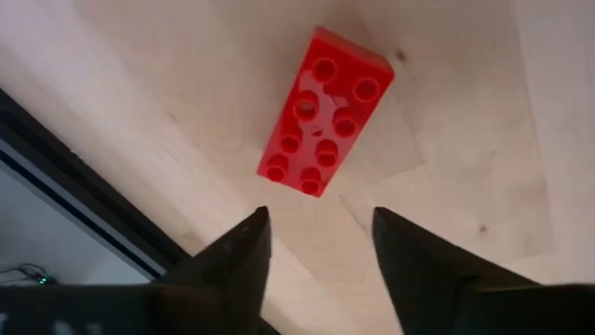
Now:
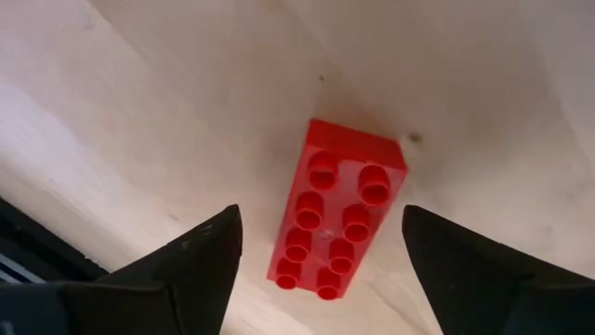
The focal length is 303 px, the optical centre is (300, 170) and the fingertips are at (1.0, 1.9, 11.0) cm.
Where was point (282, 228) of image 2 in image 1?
[276, 127]
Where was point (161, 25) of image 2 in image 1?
out of view
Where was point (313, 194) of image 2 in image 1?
[312, 90]
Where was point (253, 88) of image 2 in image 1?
out of view
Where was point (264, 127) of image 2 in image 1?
[270, 30]
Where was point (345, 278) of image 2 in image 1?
[327, 174]
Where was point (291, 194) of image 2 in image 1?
[290, 95]
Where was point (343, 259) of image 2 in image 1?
[329, 153]
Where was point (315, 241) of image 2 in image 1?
[306, 135]
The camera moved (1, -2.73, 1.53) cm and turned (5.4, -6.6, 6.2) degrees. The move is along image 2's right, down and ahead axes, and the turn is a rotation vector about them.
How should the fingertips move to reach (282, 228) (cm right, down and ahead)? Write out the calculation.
Same point in image 1: (276, 127)
Lens distortion: small
Corrected for the turn = (276, 127) rotated by (-5.4, 6.6, -6.2) degrees = (308, 157)
Parallax in y = 157 − 228 = -71 px
Pixels from centre = 157 − 170 = -13 px
Depth = (focal length × move down − pixels from centre × move ahead) / parallax = (303 × (-2.73) − (-13) × 1.53) / (-71) = (-827.19 − (-19.89)) / (-71) = -807.3 / (-71) = 11.4 cm
Right of the camera = (x − centre x) × depth / focal length = (282 − 300) × 11.4 / 303 = -0.7 cm
Down from the camera = (y − centre y) × depth / focal length = (228 − 170) × 11.4 / 303 = 2.2 cm
From the fingertips = (right, down, depth) − fingertips = (-0.7, 2.2, 11.4) − (1.0, 1.9, 11.0) = (-1.7, 0.3, 0.4) cm
Between the fingers? yes
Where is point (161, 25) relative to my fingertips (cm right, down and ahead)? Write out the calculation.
Same point in image 1: out of view, so can't triangulate
Depth ≈ 9.2 cm
Right of the camera = (x − centre x) × depth / focal length = (161 − 300) × 9.2 / 303 = -4.2 cm
Down from the camera = (y − centre y) × depth / focal length = (25 − 170) × 9.2 / 303 = -4.4 cm
From the fingertips = (right, down, depth) − fingertips = (-4.2, -4.4, 9.2) − (1.0, 1.9, 11.0) = (-5.2, -6.3, -1.8) cm
Between the fingers? no
